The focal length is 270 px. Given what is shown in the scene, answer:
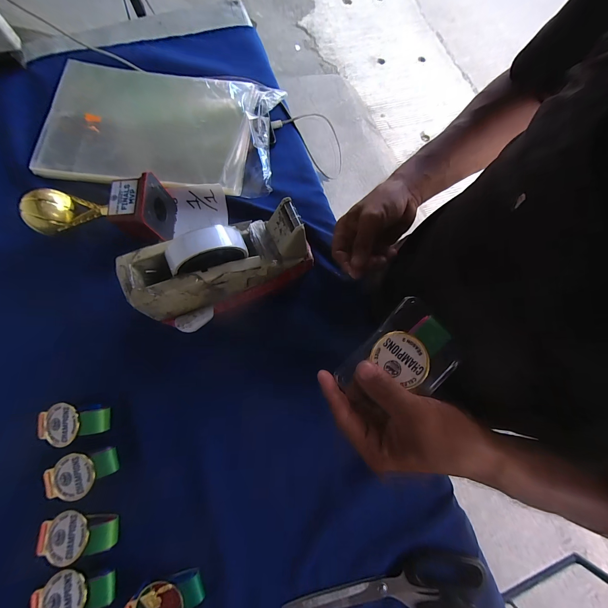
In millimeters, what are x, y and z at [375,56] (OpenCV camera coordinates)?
(474, -1644, 1776)

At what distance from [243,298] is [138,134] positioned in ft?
1.013

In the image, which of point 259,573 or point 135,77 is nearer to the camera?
point 259,573

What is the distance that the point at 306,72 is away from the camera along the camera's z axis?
1608 millimetres

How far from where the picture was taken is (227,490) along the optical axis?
0.339m

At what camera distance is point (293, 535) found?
325 mm

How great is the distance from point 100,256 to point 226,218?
0.186 m

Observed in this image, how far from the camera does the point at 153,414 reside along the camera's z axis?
0.354 m

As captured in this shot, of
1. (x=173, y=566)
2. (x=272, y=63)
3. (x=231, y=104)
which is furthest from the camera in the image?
(x=272, y=63)

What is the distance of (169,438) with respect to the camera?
34.7 cm

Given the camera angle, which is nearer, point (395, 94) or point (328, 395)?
point (328, 395)

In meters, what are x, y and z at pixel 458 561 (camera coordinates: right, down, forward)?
(0.172, 0.286, 0.297)

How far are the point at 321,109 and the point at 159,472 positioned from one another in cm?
174.8

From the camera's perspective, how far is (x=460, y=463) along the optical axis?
0.201 metres

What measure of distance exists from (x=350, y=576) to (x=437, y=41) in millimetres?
2794

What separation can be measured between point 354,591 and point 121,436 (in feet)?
1.054

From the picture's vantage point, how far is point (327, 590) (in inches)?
11.77

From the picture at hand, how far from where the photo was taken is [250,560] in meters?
0.312

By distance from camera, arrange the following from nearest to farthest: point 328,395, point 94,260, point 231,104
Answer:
1. point 328,395
2. point 94,260
3. point 231,104

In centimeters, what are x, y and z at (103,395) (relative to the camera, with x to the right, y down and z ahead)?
(-26.9, 12.2, 35.8)

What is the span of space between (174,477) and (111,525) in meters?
0.073

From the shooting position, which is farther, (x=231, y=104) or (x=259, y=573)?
(x=231, y=104)

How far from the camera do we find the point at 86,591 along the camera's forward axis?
0.283 metres
